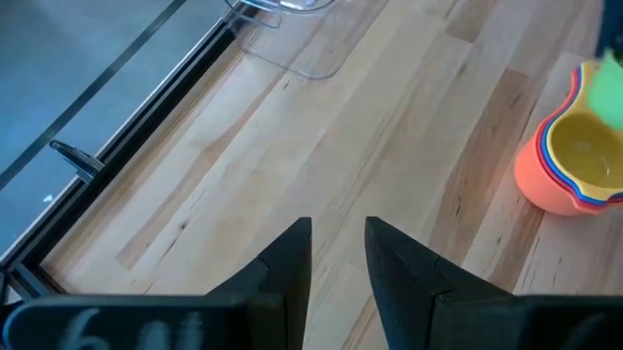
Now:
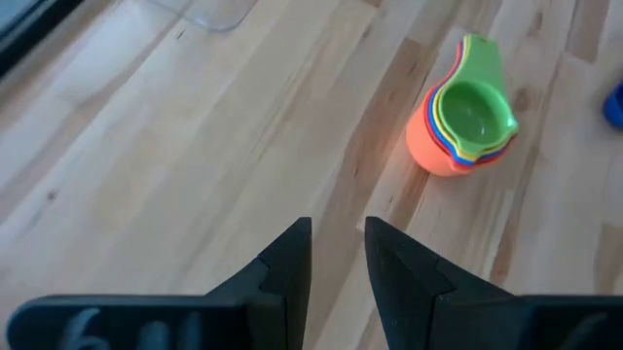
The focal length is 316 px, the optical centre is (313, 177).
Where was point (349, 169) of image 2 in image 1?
[451, 206]
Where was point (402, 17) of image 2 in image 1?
[501, 49]
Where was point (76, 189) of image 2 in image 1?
[201, 220]
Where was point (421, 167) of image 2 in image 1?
[534, 205]
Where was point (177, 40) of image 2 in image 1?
[283, 90]
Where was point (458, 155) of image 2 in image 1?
[583, 192]
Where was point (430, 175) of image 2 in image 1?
[546, 214]
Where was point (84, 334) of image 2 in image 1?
on the gripper
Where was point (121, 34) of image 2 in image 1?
[238, 89]
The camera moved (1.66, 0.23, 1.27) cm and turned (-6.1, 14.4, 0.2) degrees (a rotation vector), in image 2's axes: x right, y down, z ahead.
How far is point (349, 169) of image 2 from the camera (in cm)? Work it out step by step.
Same point in image 1: (451, 206)
Lens distortion: small
Corrected for the turn = (451, 206) rotated by (6.1, -14.4, -0.2) degrees = (364, 171)
Disparity in x = 364 − 349 = 15 px
Pixels from centre = 364 − 313 = 51 px
Depth = (focal length × move right − pixels from centre × move ahead) ÷ disparity = (316 × 1.66 − 51 × 1.27) ÷ 15 = (524.56 − 64.77) ÷ 15 = 459.79 ÷ 15 = 30.7 cm
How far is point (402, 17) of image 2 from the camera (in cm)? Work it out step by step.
Same point in image 1: (501, 49)
Lens distortion: small
Corrected for the turn = (501, 49) rotated by (6.1, -14.4, -0.2) degrees = (411, 24)
Disparity in x = 411 − 402 = 9 px, too small to triangulate
Depth ≈ 37.3 cm
